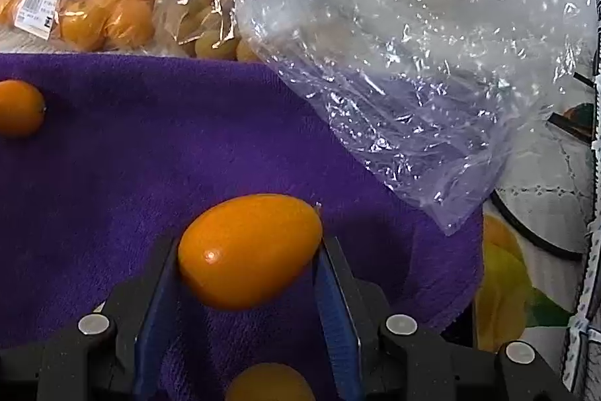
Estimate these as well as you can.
width across the oval orange fruit at pixel 248,247 (cm) = 4.1
the purple towel z-depth (cm) = 15.8
est. distance the purple towel at pixel 24,235 to the oval orange fruit at pixel 248,247 (cm) = 11.4
